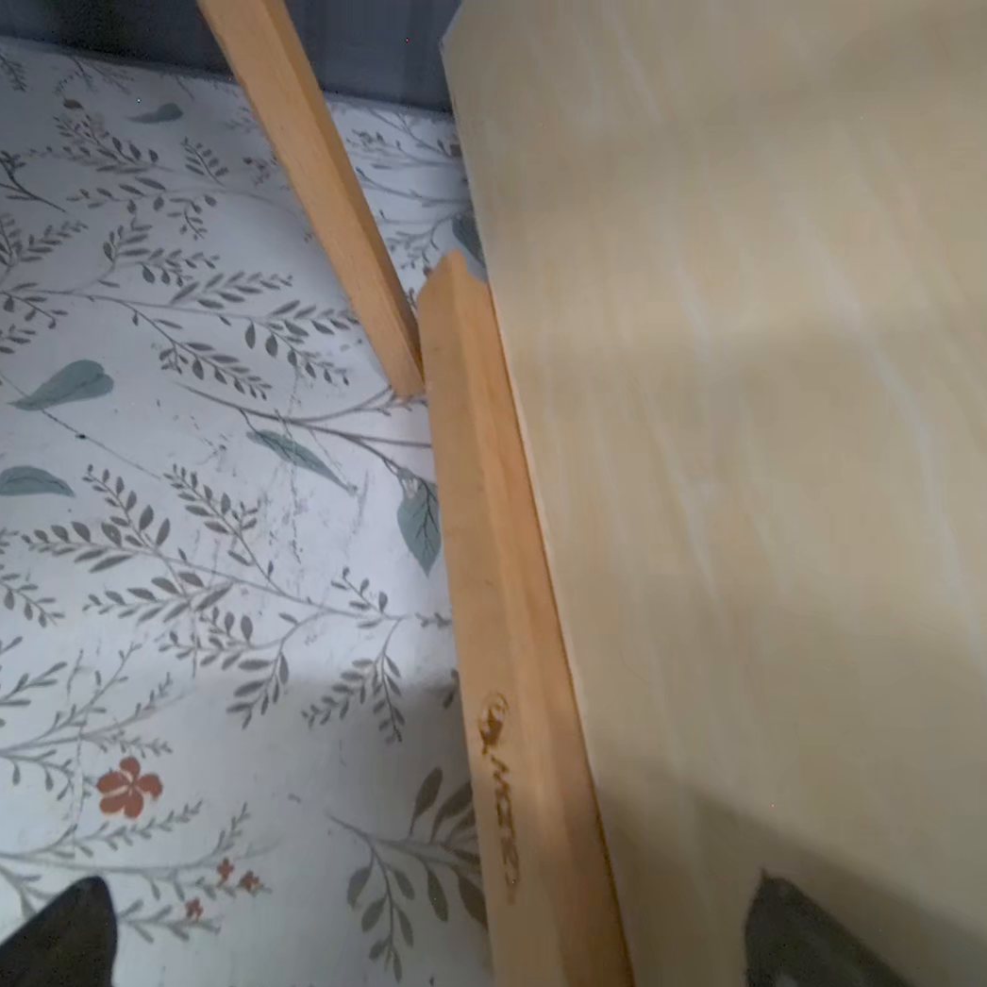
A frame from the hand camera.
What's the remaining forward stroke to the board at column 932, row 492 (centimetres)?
1.8 centimetres
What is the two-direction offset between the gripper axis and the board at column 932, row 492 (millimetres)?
right by 66 millimetres, then up by 57 millimetres
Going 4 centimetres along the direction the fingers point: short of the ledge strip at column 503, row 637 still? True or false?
true
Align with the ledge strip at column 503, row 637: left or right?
right
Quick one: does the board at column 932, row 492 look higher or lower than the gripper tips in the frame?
higher
